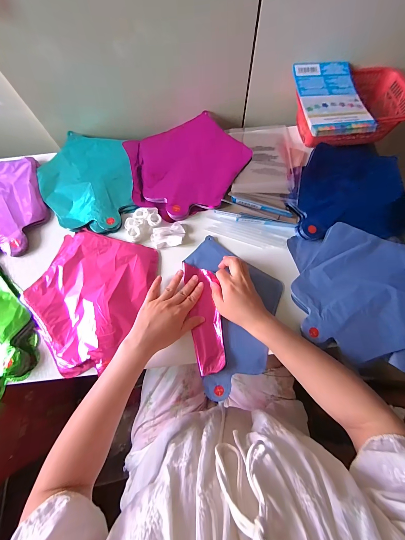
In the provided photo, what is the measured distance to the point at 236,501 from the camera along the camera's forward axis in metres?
0.220

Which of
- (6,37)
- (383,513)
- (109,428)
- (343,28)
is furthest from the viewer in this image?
(343,28)

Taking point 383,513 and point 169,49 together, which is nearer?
point 383,513

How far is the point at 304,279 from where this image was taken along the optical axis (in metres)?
0.426

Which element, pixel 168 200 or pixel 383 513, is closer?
pixel 383 513

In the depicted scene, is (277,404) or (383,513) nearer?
(383,513)

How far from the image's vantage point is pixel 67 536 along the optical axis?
0.728 feet

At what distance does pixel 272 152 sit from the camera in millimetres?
517

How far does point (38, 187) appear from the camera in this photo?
0.506m

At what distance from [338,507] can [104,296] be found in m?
0.397

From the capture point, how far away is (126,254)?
17.70 inches

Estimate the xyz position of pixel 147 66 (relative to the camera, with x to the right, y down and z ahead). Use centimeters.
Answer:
(-13.5, -49.7, 57.5)

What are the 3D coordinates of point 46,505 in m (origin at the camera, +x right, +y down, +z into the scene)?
(-0.165, 0.250, 0.250)

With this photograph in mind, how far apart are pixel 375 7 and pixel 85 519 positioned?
1.004 m

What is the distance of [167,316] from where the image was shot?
1.222ft

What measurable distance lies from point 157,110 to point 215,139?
22.4 centimetres

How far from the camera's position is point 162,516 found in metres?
0.212

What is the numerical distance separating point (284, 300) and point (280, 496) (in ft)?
0.875

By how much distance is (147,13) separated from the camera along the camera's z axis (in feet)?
1.706

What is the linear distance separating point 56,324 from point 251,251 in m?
0.375

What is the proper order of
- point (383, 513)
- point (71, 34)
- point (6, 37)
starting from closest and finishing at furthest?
point (383, 513) < point (6, 37) < point (71, 34)

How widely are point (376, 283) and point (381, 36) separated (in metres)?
0.584

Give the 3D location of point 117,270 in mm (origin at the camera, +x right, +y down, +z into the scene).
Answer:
(-158, 1, 441)
